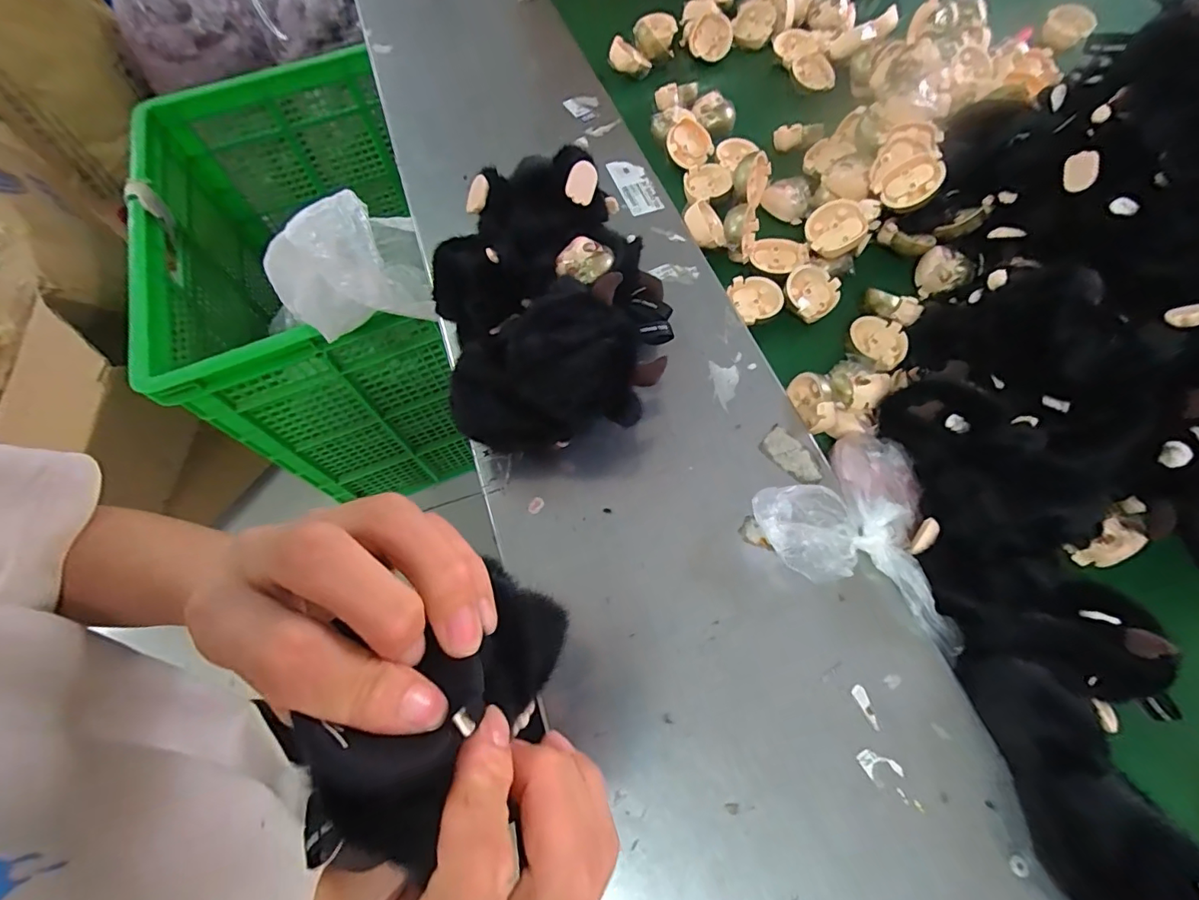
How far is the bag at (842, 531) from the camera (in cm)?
32.8
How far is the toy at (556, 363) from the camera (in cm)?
35.7
